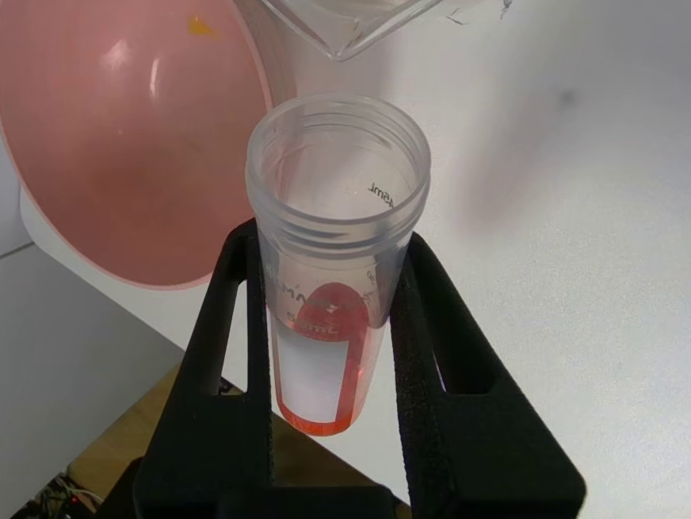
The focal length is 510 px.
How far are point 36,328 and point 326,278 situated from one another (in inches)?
17.68

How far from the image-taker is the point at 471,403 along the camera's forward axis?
7.8cm

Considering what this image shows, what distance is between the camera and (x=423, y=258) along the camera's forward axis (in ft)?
0.368

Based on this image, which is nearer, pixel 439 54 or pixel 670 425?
pixel 439 54

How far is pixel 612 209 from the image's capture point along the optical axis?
0.730 feet

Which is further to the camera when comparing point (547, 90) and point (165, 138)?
point (165, 138)

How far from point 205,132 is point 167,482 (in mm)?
229

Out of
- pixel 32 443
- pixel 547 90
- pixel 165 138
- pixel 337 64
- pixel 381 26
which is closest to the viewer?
pixel 381 26

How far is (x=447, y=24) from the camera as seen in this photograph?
0.703 feet

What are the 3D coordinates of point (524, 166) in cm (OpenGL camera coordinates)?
(7.5, 4.0, -22.7)

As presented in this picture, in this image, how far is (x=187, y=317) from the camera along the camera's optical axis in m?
0.337

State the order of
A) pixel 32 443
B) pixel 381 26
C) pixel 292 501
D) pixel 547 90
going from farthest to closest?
pixel 32 443 → pixel 547 90 → pixel 381 26 → pixel 292 501

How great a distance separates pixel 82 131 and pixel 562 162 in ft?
0.752

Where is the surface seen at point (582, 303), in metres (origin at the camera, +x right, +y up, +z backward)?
(0.105, -0.020, -0.243)

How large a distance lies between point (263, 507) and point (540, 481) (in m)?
0.035

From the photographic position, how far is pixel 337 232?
93mm

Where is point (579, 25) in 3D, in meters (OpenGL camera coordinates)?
(0.086, 0.087, -0.201)

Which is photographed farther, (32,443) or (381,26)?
(32,443)

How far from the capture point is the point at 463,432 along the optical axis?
0.242ft

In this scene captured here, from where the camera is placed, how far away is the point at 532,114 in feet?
0.715

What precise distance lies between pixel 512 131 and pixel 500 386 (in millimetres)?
166

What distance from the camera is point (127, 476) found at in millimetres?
1064

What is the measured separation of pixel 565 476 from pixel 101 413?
72.7cm
